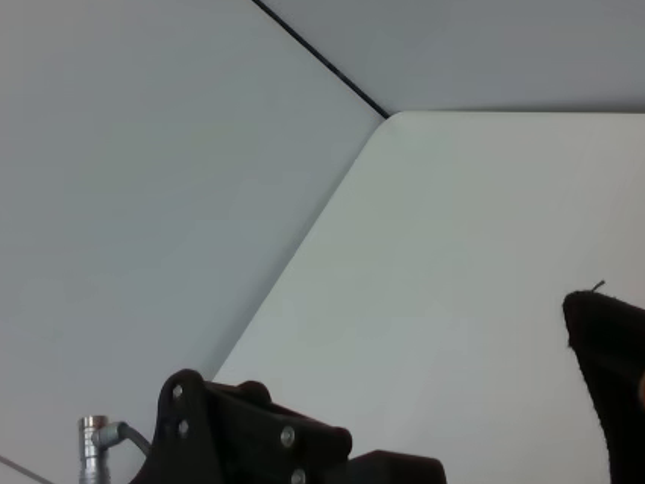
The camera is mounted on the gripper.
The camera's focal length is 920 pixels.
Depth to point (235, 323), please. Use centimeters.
approximately 75.7 centimeters
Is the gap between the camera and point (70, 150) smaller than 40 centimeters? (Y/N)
N
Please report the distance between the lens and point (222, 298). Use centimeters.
approximately 74.7 centimeters
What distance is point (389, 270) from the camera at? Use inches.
approximately 25.3 inches
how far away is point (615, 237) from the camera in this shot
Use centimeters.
approximately 50.9 centimeters
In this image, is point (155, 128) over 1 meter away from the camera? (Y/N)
N
